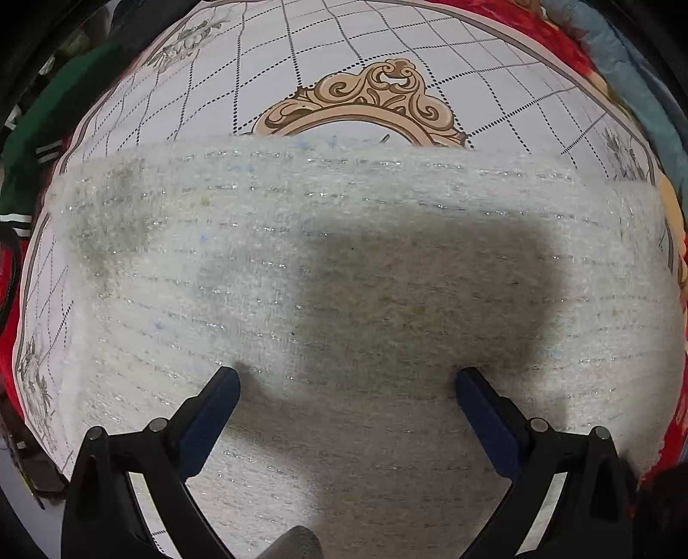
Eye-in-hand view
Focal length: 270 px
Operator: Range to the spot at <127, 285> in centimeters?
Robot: 12.8 cm
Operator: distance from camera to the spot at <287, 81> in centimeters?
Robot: 14.2 cm
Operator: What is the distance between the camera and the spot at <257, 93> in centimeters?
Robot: 14.2 cm
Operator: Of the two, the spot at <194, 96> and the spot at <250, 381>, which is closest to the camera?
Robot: the spot at <250, 381>
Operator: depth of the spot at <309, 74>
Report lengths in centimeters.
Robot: 14.0 cm
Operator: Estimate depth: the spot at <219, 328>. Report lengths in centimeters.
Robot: 12.3 cm
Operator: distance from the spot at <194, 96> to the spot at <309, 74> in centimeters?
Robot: 9.9 cm
